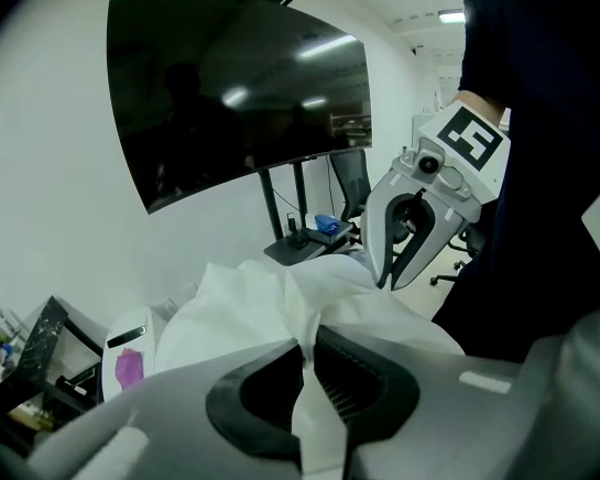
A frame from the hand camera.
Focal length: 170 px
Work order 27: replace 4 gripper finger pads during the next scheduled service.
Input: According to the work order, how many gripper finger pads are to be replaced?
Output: 4 finger pads
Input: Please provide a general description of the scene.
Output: The photo shows an indoor room with white walls, in which a gripper in the foreground grasps white, fabric-like material. A second gripper bearing a square marker is on the right, beside a person in dark clothing. A large, dark screen on a stand and an office chair are visible in the background.
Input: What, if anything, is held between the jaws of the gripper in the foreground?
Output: The gripper is holding a piece of white, fabric-like material.
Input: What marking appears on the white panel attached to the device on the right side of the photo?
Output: A black-and-white square fiducial marker
Input: How far does the spot at pixel (428,149) sit from the big dark screen near (239,99)? In millimeters, please. No need to be exact.
Output: 574 millimetres
